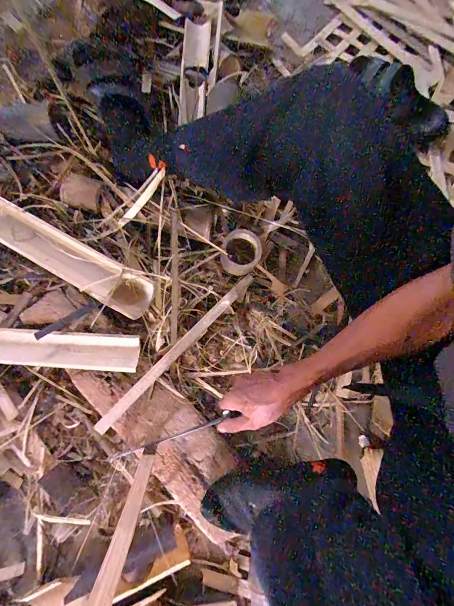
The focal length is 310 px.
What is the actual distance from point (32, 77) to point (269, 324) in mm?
690

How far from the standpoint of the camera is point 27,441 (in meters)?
0.54

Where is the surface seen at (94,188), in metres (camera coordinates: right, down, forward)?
(-0.260, -0.225, 0.615)

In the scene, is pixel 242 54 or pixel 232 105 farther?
pixel 242 54

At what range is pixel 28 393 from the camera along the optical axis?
56.0cm

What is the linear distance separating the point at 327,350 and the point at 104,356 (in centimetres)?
40.5

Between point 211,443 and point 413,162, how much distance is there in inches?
26.11

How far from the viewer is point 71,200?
619mm

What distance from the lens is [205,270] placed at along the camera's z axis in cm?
61.4

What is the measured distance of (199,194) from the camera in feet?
2.09

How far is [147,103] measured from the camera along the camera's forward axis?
661 mm

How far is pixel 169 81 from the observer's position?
65.8cm

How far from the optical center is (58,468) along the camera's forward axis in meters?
0.53

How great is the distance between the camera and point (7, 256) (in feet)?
2.00

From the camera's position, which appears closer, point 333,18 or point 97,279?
point 97,279

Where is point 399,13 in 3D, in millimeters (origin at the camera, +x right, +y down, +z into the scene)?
(395, -662, 718)

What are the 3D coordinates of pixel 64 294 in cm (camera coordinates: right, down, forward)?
(-29.4, -1.5, 56.8)

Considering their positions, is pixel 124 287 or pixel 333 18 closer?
pixel 124 287

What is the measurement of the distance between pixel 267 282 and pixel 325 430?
297 mm

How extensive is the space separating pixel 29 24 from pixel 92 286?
55.8cm

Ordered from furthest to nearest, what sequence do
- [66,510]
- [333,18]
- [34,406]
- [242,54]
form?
1. [333,18]
2. [242,54]
3. [34,406]
4. [66,510]

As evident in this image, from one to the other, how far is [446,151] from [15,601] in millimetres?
1124

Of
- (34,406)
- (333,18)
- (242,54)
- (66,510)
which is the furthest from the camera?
(333,18)
